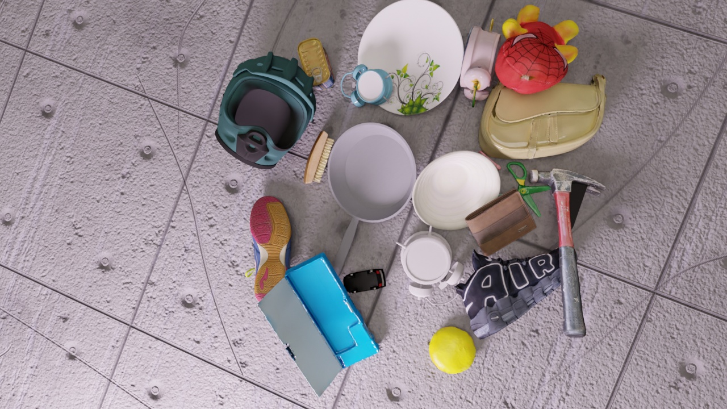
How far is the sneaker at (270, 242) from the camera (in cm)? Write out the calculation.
Opposite edges: (262, 197), (268, 292)
Actual size parallel to the image plane ≈ 20.3 cm
Apparent size = √((268 − 262)² + (292 − 197)²) = 95 px
Focal length ≈ 520 px
Distance = focal length × actual size / apparent size = 520 × 20.3 / 95 = 111.1 cm
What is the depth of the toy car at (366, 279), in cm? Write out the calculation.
Opposite edges: (343, 284), (385, 277)
Actual size parallel to the image plane ≈ 8.9 cm
Apparent size = √((385 − 343)² + (284 − 277)²) = 43 px
Distance = focal length × actual size / apparent size = 520 × 8.9 / 43 = 107.6 cm
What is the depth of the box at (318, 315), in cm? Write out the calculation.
Opposite edges: (286, 271), (348, 366)
Actual size parallel to the image plane ≈ 23.0 cm
Apparent size = √((348 − 286)² + (366 − 271)²) = 113 px
Distance = focal length × actual size / apparent size = 520 × 23.0 / 113 = 105.8 cm
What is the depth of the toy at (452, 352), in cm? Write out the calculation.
Opposite edges: (452, 326), (452, 374)
Actual size parallel to the image plane ≈ 9.7 cm
Apparent size = 374 − 326 = 48 px
Distance = focal length × actual size / apparent size = 520 × 9.7 / 48 = 105.1 cm
